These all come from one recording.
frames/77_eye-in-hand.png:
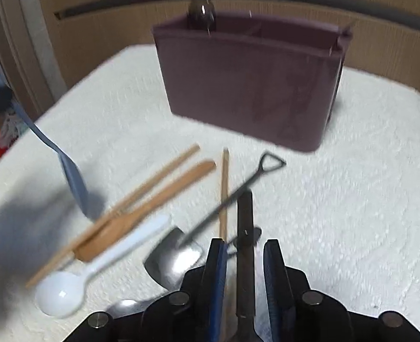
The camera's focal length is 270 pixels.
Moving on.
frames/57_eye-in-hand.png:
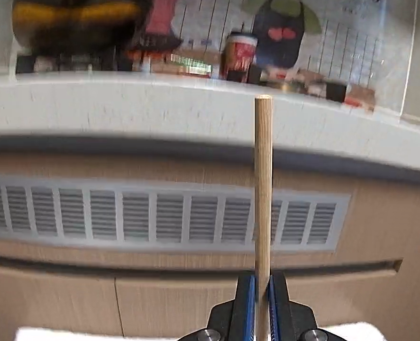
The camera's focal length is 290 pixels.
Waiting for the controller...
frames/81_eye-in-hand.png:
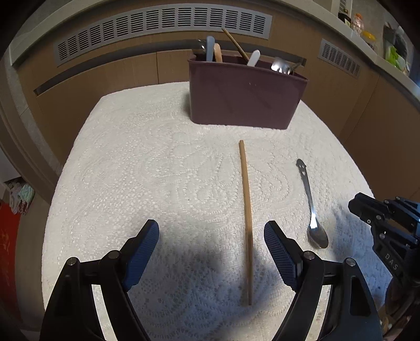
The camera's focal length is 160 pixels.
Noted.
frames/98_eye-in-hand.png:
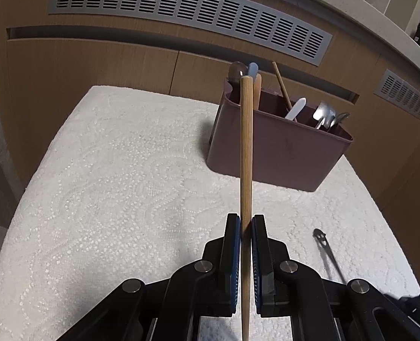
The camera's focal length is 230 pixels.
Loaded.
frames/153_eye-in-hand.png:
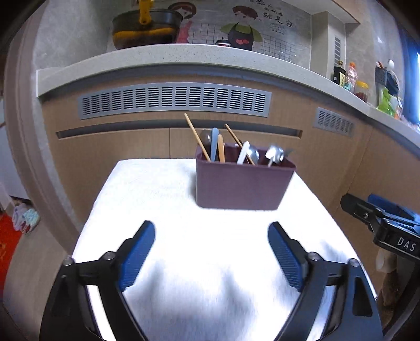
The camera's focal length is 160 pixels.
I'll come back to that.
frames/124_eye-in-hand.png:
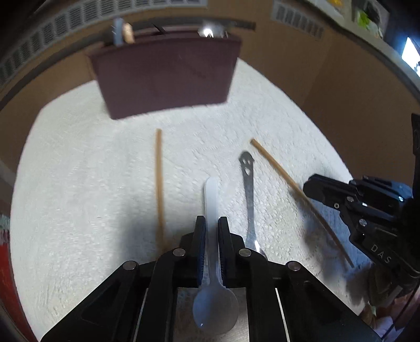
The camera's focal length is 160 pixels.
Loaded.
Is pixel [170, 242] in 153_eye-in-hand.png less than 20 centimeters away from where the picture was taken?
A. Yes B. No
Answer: B
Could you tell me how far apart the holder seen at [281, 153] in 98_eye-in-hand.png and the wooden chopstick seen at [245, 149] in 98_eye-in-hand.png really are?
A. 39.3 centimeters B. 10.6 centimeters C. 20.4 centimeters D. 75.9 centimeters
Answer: C
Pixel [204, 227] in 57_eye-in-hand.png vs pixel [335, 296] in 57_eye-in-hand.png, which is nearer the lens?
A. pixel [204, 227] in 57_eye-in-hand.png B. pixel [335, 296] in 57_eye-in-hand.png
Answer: A
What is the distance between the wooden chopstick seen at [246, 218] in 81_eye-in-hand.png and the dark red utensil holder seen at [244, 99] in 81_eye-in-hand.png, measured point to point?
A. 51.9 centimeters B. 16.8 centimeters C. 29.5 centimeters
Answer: B
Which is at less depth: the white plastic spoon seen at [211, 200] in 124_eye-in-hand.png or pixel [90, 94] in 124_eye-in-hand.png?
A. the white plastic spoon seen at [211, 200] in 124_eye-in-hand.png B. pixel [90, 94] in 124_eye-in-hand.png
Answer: A
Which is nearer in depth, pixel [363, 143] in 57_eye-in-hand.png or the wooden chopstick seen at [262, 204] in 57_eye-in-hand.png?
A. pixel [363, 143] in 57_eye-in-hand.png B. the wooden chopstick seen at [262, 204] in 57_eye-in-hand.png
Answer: B
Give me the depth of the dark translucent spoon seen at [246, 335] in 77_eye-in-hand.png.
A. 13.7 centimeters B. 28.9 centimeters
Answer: A
